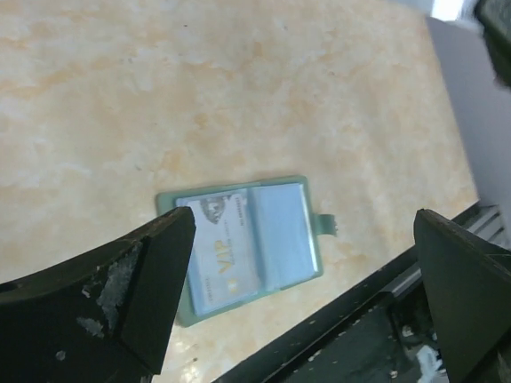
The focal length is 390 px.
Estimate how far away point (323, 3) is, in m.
0.498
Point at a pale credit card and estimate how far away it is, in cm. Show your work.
Position in the image: (225, 283)
Opposite edges: (212, 195), (228, 304)
Apparent size = sqrt((228 - 212)^2 + (304 - 195)^2) = 110 px
True size ≈ 9.0 cm
Distance = focal length * true size / apparent size = 390 * 9.0 / 110 = 31.9 cm
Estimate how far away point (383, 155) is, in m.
0.521
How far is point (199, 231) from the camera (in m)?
0.309
